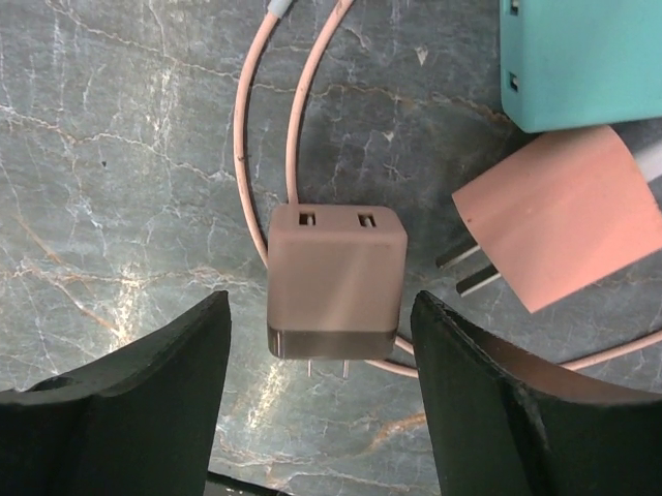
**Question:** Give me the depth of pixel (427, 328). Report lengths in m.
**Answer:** about 0.123 m

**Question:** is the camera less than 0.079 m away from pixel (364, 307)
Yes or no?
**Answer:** no

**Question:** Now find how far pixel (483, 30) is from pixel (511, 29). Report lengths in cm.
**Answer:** about 1.4 cm

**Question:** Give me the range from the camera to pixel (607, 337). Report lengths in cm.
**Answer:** about 17.0 cm

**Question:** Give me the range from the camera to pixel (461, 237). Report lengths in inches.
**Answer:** about 6.0 in

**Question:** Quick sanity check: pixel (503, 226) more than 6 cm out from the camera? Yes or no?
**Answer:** yes

